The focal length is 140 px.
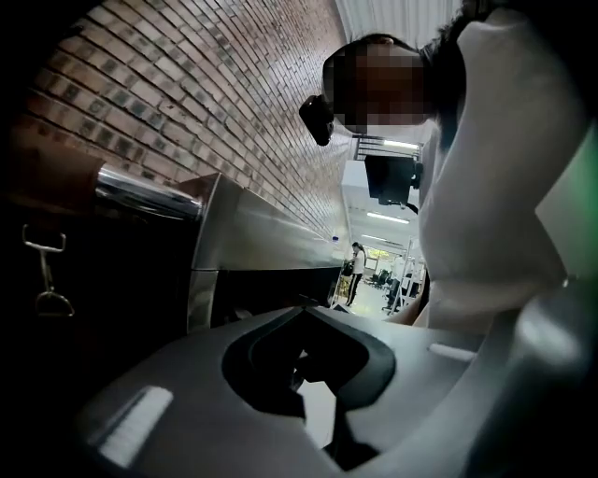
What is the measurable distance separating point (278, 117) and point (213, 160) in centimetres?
49.3

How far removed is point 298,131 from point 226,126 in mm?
597

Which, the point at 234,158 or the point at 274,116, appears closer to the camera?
the point at 234,158

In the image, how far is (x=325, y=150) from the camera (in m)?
1.380

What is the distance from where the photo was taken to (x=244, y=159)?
1.885 feet

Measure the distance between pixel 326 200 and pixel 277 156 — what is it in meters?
1.199

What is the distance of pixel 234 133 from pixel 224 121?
0.215ft

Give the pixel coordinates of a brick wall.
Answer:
(186, 102)

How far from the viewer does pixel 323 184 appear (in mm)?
1592

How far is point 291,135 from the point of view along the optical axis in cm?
81.3

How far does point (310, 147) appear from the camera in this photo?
1087 millimetres

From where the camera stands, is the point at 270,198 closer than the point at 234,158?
No

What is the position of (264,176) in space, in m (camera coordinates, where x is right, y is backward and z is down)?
(-0.197, -0.730, -0.333)

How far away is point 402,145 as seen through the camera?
257.2cm

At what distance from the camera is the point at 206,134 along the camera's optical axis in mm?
383

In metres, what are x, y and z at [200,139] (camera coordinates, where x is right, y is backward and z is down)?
(-0.350, -0.373, -0.342)

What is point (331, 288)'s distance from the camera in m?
0.727
